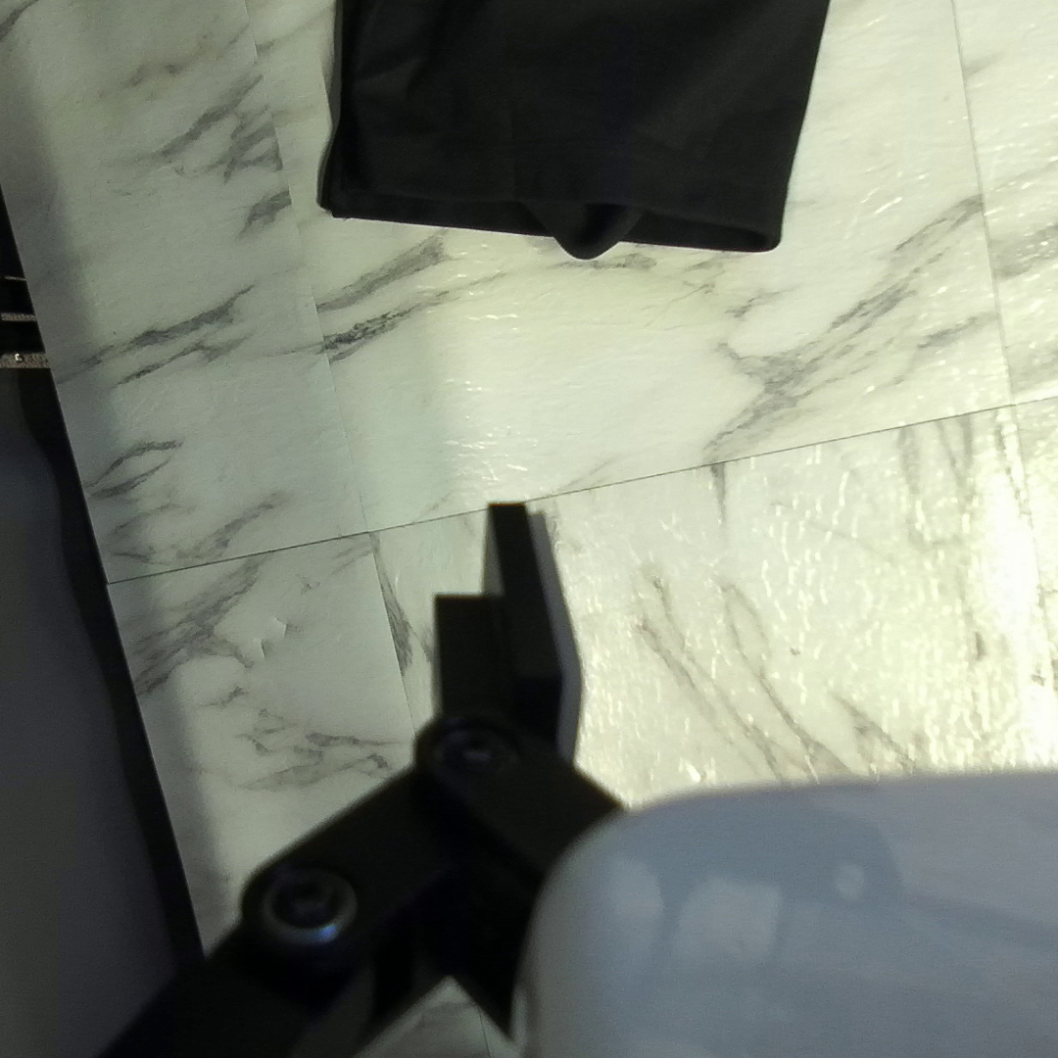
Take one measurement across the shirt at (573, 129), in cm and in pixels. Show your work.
Real size ≈ 21.6 cm
Edges: (333, 129), (800, 129)
Size in the image = 800 − 333 = 467 px
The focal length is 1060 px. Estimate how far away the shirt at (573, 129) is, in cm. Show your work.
Distance = focal length × real size / size in the image = 1060 × 21.6 / 467 = 49.0 cm
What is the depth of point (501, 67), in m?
0.48
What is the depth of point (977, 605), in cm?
49.4
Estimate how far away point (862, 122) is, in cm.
46.8
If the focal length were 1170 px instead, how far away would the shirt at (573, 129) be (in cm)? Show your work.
Distance = focal length × real size / size in the image = 1170 × 21.6 / 467 = 54.1 cm
